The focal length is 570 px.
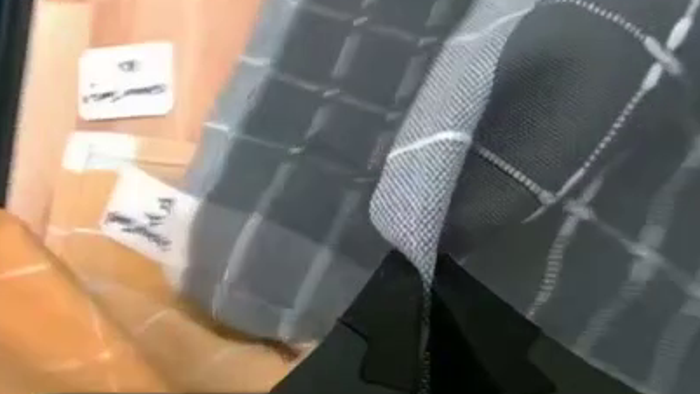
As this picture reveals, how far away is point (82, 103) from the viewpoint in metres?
0.27

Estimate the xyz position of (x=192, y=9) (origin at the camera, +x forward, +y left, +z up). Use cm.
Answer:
(25.7, 7.2, 8.6)

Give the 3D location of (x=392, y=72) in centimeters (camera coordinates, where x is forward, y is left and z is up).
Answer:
(22.3, -1.7, 5.0)

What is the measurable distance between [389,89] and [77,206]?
154 mm

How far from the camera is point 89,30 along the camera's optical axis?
0.27m

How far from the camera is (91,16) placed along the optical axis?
0.27 meters

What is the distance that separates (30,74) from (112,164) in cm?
7.1

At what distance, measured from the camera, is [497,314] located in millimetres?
77

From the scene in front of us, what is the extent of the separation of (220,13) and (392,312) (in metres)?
0.21

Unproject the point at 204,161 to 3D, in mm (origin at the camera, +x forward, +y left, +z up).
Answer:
(238, 61, 15)

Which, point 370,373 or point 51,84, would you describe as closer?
point 370,373

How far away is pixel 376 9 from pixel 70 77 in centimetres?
15.5

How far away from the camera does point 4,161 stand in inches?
11.06

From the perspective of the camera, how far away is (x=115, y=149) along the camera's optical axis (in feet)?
0.85

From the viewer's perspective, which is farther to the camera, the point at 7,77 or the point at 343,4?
the point at 7,77

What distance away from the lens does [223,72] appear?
24.6cm

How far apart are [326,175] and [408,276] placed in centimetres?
13.4

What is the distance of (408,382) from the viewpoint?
0.06 meters

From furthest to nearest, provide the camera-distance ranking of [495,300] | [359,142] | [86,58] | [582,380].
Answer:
[86,58] > [359,142] > [495,300] > [582,380]

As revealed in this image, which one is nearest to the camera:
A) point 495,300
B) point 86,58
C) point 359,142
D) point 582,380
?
point 582,380

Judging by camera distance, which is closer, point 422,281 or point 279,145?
point 422,281

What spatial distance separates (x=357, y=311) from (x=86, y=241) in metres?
0.21

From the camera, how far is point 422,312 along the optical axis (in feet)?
0.26
